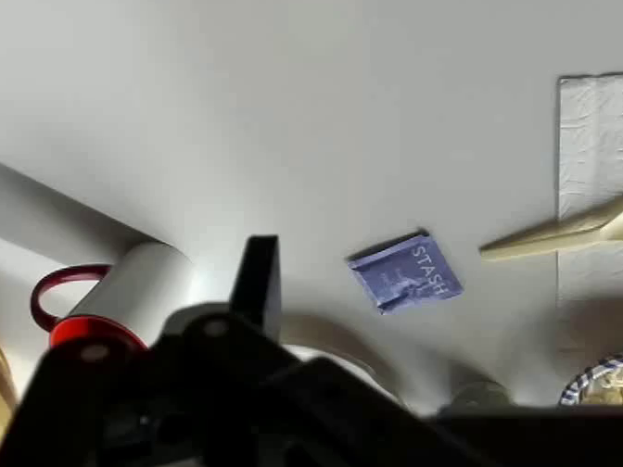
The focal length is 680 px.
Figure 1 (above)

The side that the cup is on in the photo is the left.
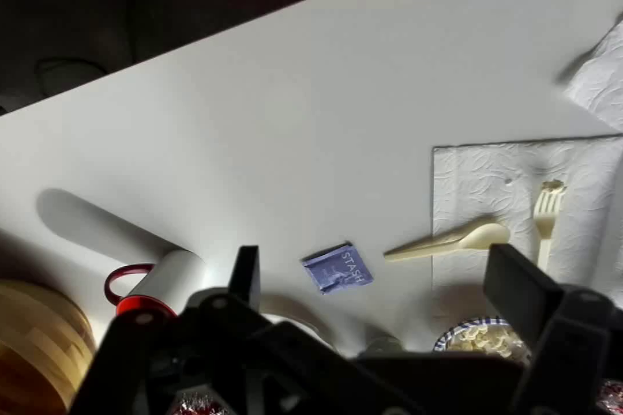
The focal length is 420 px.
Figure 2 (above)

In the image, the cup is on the left.
